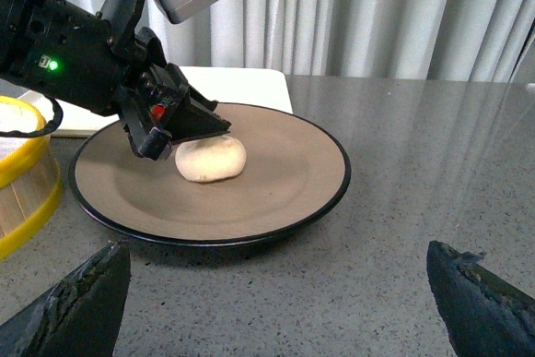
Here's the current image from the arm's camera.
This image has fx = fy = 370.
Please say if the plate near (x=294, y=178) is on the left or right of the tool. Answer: Right
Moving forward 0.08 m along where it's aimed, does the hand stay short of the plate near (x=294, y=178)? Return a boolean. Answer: True
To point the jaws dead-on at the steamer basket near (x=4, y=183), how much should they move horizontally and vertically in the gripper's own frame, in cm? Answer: Left: 17.0 cm, down: 6.3 cm
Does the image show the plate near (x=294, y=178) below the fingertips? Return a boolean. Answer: False
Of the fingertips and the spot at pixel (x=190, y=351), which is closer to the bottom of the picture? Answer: The spot at pixel (x=190, y=351)
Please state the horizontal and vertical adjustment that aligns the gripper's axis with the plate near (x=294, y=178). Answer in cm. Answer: Right: 3.7 cm, down: 9.3 cm
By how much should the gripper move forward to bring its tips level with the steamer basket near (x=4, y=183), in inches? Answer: 5.3 in
